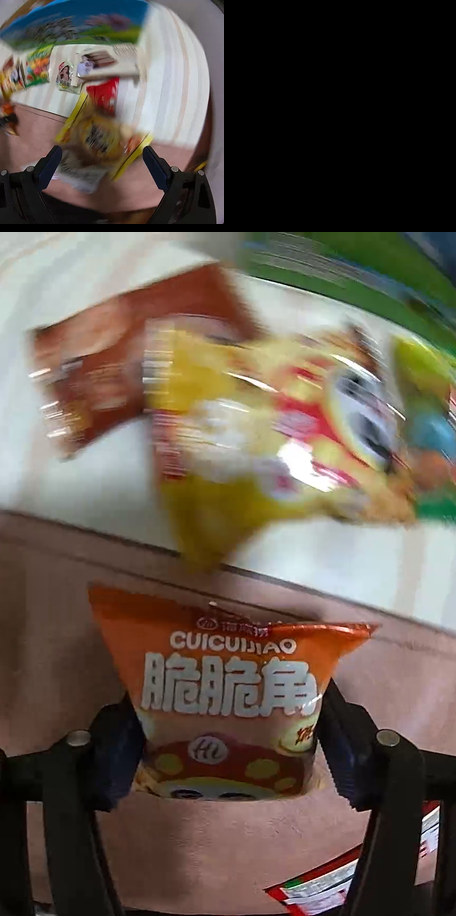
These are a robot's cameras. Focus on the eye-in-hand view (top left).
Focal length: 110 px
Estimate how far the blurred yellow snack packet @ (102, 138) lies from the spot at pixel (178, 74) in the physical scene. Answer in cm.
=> About 17 centimeters.
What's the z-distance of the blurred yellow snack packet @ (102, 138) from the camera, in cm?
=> About 15 centimeters.
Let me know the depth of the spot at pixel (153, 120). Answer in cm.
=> About 15 centimeters.
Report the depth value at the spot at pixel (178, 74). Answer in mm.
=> About 151 millimeters.
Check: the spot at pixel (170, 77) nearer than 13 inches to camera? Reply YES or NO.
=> YES.
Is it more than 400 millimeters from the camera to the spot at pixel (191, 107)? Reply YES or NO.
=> NO.
